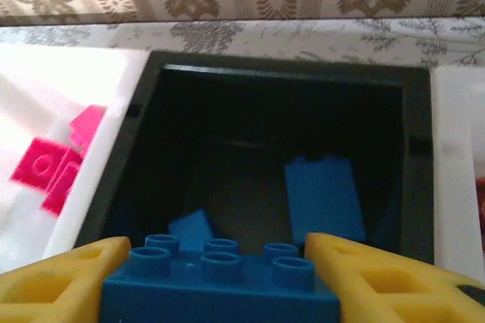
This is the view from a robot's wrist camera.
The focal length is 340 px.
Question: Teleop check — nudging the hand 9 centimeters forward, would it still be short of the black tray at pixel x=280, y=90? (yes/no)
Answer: no

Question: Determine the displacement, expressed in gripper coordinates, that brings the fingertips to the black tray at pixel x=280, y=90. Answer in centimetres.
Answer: 2.9 centimeters right, 2.3 centimeters up, 7.2 centimeters forward

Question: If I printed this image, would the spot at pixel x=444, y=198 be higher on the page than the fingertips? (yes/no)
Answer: yes

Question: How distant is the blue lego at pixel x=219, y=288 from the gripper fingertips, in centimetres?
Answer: 3.2 centimeters

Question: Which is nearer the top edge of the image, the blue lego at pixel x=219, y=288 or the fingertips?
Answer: the fingertips

